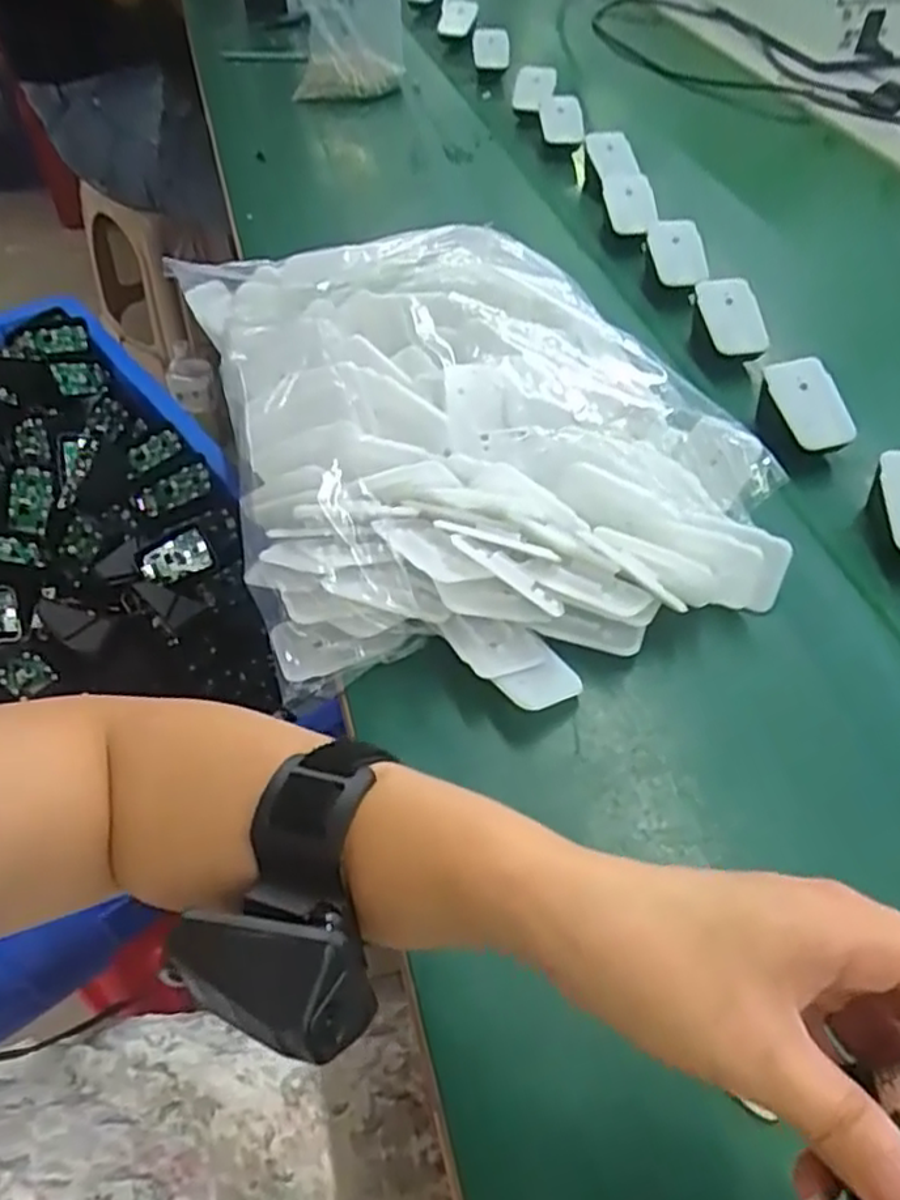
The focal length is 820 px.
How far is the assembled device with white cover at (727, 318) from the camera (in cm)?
61.7
